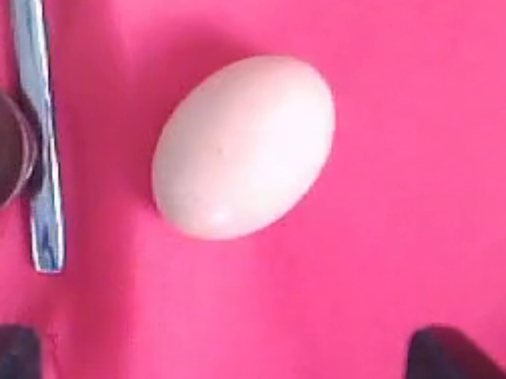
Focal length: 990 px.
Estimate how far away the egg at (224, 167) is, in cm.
26.7
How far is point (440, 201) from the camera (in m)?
0.28
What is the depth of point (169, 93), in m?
0.29
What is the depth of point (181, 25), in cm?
29.2
